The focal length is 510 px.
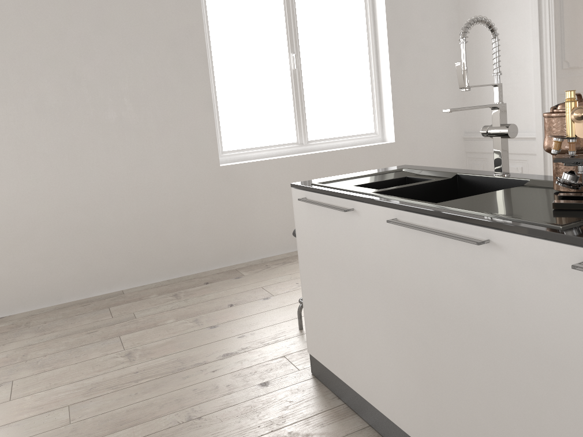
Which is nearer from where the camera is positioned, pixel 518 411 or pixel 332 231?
pixel 518 411

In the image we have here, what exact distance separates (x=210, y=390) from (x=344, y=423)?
2.14 feet

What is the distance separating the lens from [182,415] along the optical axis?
218 centimetres

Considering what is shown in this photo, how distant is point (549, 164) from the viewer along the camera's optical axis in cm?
437

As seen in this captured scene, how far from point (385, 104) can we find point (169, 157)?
216cm

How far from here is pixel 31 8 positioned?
337cm

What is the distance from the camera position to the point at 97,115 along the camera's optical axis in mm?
3654

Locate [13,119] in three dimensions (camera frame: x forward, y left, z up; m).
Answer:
(3.43, 1.89, 0.67)

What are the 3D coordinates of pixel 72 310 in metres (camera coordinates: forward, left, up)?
(3.56, 1.50, -0.63)

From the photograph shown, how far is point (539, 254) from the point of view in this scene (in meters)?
1.13

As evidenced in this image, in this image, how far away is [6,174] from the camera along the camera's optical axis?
3.47 meters

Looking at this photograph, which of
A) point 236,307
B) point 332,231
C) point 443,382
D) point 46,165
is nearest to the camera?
point 443,382

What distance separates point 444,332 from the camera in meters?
1.48

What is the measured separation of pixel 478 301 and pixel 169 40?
3239 mm

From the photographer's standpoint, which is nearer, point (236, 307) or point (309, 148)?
point (236, 307)

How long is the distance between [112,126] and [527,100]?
3507mm

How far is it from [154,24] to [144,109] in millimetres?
644

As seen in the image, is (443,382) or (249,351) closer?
(443,382)

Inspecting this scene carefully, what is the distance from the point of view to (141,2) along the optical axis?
12.0 feet

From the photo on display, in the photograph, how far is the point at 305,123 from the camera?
459 centimetres

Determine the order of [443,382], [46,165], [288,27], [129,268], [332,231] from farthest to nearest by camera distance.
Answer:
1. [288,27]
2. [129,268]
3. [46,165]
4. [332,231]
5. [443,382]

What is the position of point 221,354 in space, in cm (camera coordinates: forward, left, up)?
(269, 36, -69)

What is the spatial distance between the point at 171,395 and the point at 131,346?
2.14 ft
